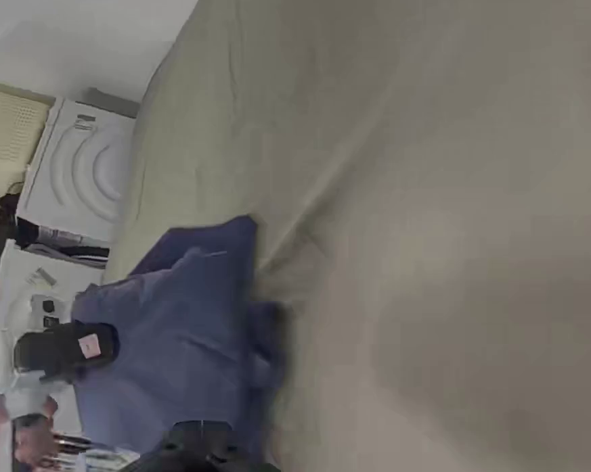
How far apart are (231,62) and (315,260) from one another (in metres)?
0.331

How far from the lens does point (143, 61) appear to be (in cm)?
128.5

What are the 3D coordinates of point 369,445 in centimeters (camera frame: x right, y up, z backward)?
(3.5, -8.7, -14.7)

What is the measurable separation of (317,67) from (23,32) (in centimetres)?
144.0

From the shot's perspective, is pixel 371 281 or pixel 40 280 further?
pixel 40 280

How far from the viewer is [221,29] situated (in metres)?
0.541

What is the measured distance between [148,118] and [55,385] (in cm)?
91.1

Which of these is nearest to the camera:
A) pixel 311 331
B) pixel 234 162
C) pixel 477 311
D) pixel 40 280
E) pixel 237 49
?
pixel 477 311

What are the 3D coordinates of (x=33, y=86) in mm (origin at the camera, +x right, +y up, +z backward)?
(-1095, 685, -1320)

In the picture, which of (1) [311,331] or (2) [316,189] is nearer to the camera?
(1) [311,331]

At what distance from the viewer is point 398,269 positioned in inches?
6.39

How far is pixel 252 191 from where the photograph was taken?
301 millimetres

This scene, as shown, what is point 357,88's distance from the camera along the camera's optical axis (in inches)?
8.53

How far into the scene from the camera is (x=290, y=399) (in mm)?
199

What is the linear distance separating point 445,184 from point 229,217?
214 mm

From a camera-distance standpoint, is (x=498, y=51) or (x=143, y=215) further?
(x=143, y=215)

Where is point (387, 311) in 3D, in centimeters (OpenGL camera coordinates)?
(4.0, -3.1, -16.2)

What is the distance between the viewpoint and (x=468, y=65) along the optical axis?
5.93 inches

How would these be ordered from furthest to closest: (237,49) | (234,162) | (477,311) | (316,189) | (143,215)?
(143,215) > (237,49) > (234,162) > (316,189) > (477,311)

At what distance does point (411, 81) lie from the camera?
180mm

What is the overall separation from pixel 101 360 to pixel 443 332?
0.264 m

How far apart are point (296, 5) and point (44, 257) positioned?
3.651ft

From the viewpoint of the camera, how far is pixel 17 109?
126.2 centimetres
